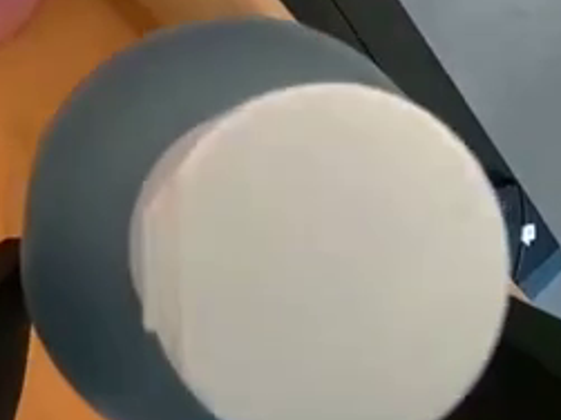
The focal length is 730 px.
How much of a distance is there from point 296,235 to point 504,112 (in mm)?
1279

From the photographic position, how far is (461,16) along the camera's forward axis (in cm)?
123.2

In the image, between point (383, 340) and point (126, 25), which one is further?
point (126, 25)

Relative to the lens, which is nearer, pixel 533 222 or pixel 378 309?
pixel 378 309

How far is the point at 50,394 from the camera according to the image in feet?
0.689

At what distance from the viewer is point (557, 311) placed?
1.347 metres

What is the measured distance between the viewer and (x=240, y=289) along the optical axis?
2.30 inches

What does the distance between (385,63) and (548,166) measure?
2.594 feet

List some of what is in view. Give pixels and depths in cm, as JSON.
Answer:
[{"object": "grey white-capped bottle", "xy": [311, 266], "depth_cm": 6.0}]

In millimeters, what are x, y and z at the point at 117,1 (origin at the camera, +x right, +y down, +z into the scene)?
(-47, -61, 203)

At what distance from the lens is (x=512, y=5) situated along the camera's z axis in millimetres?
1267

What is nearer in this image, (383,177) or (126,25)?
(383,177)

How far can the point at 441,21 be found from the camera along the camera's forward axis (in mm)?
1218

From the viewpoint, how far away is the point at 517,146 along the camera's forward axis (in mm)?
1292

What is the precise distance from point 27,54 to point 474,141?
1.678 feet

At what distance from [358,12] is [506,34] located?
0.743m

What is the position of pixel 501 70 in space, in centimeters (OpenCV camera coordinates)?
(35.5, -23.3, 126.8)

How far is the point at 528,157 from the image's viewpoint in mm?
1302
